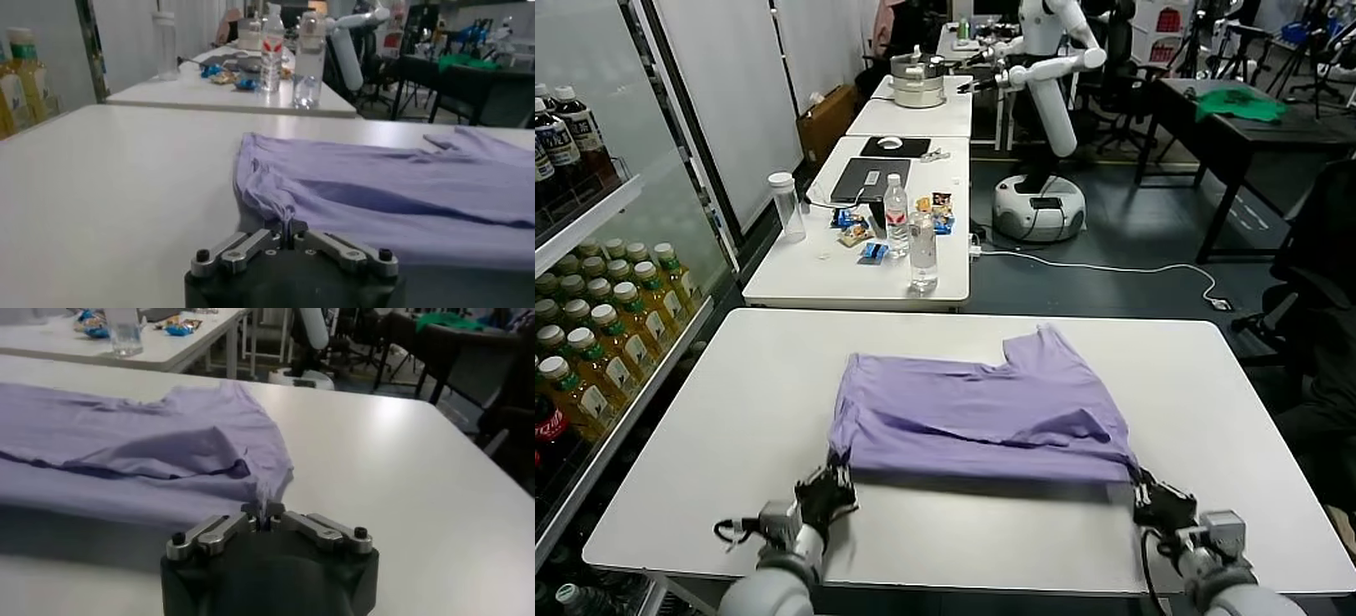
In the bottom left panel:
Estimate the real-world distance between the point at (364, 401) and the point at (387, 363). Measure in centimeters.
approx 356.4cm
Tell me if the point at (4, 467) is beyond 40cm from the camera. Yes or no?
no
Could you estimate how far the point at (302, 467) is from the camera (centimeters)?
I'd estimate 34.1cm.
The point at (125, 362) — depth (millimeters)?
Roughly 642mm.
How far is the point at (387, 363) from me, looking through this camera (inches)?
That's 142.2in.
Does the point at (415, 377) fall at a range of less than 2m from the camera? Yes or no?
no
